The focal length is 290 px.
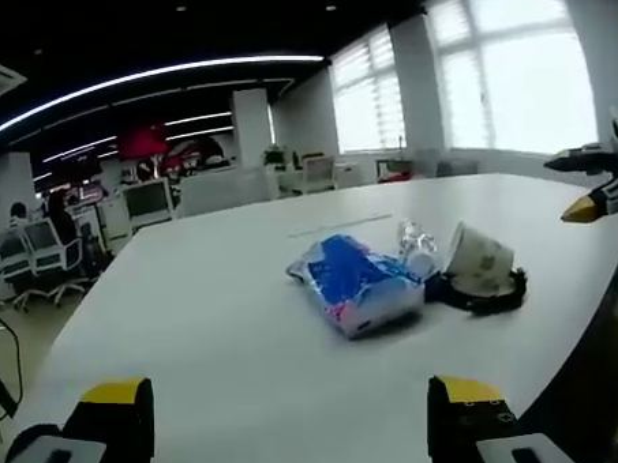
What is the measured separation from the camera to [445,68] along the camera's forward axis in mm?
2503

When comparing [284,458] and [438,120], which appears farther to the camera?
[438,120]

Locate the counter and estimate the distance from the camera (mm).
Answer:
(221,352), 271 mm

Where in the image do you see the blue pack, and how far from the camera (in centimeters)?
(354, 285), 29.7 centimeters

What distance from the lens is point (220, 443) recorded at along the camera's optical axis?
159 mm

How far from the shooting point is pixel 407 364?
0.740ft

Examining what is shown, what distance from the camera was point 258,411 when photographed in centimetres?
19.0

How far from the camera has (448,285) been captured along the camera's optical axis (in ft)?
1.05

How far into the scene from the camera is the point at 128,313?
360 mm

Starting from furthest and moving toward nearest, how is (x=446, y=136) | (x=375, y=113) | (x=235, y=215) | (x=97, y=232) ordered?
(x=375, y=113) → (x=97, y=232) → (x=446, y=136) → (x=235, y=215)

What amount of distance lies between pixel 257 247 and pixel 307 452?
488mm

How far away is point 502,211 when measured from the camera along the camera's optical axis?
0.68 meters

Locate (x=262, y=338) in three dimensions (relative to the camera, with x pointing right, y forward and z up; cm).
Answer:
(-4.9, 29.0, -11.3)

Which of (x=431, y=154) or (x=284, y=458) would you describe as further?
(x=431, y=154)

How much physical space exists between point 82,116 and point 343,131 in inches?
201.84

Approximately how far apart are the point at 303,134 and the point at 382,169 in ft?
10.29

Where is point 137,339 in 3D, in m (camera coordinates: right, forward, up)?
(-0.212, 0.293, -0.132)

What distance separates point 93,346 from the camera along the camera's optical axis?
0.27 meters

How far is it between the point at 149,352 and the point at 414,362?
27.7 cm
